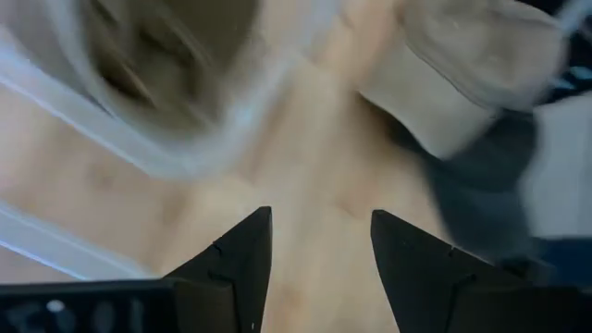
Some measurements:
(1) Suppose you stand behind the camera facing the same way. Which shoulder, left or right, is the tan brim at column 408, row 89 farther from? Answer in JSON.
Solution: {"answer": "left"}
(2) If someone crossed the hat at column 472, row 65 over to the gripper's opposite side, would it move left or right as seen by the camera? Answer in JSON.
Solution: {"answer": "left"}
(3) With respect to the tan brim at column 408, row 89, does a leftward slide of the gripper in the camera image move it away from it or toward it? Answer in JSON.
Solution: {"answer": "away from it"}
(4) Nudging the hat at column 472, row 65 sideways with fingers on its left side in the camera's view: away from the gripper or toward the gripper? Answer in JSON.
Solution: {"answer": "away from the gripper"}
